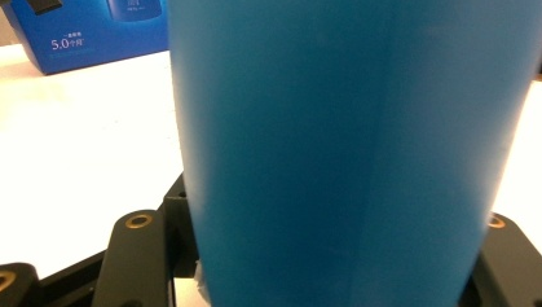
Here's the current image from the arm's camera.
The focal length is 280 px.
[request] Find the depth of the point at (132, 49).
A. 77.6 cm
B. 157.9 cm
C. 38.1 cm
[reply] C
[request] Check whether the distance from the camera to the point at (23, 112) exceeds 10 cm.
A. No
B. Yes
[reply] B
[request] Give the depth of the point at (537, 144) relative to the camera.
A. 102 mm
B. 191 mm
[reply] B
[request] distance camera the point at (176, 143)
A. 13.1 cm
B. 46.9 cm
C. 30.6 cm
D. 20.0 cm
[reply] D
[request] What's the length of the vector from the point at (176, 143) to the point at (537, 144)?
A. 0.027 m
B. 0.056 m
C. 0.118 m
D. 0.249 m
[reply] D
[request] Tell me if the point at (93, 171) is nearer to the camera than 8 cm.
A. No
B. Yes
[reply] A
